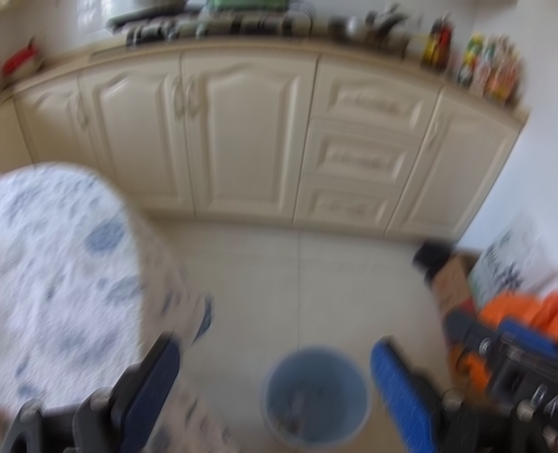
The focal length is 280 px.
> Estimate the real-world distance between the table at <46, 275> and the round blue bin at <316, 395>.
76 cm
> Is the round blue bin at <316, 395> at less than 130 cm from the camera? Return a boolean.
True
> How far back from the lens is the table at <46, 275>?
18 cm
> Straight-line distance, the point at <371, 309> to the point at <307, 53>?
89 cm
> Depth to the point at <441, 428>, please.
6 cm
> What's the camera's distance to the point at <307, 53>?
71 cm
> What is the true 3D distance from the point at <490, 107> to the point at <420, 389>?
106 cm
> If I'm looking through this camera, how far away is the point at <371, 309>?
98 cm
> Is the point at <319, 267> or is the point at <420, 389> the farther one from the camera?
The point at <319, 267>
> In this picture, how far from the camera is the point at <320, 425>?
64 cm
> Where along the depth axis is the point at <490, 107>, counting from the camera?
72 cm
